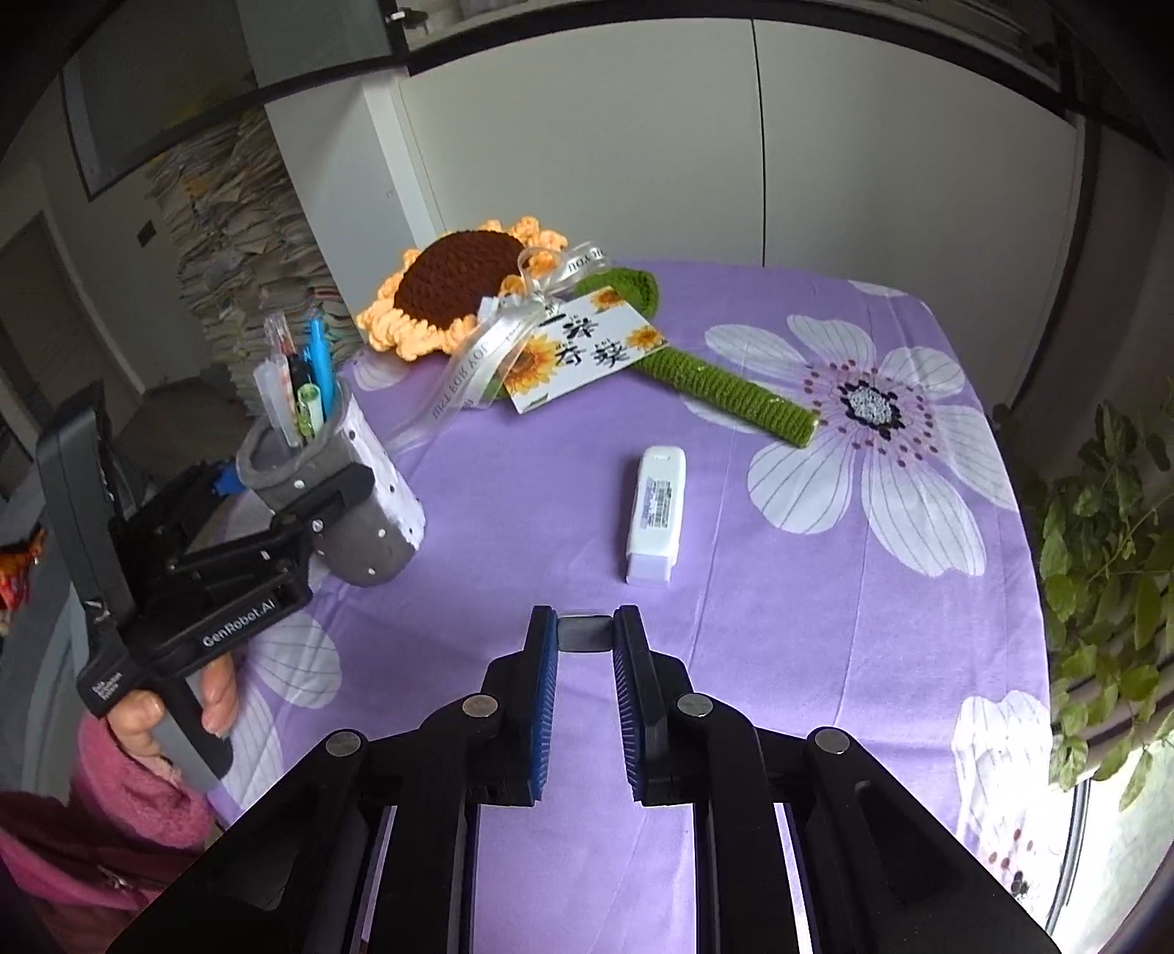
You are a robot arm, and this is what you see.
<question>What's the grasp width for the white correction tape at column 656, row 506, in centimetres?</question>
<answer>2.4 cm.</answer>
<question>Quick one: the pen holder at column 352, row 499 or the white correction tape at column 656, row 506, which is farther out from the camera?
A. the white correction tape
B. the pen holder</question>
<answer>A.</answer>
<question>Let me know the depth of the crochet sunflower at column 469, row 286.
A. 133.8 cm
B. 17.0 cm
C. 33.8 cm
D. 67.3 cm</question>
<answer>C.</answer>
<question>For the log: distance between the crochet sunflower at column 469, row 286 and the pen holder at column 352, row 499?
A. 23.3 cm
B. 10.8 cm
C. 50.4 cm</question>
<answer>A.</answer>
